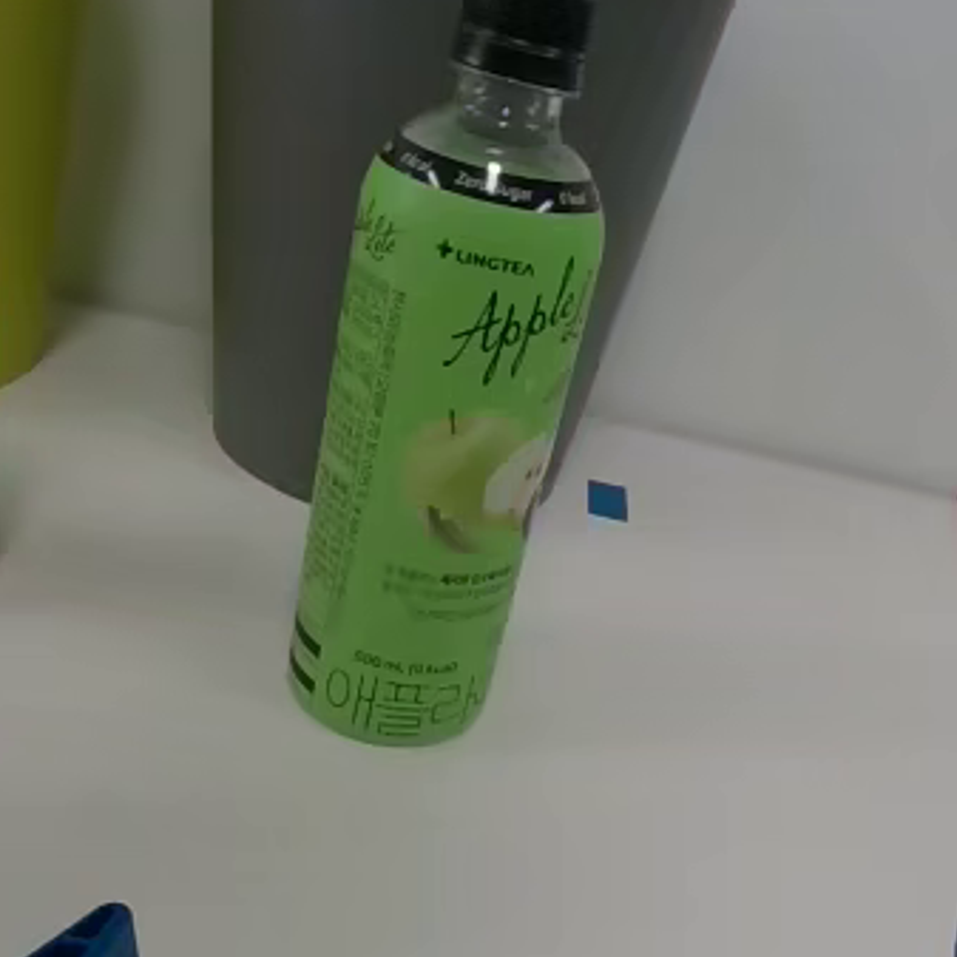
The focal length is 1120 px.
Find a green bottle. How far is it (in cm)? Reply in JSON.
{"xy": [475, 262], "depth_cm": 25.7}
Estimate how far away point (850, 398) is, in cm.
61.2
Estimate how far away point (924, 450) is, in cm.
62.9
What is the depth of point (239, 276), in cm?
42.3
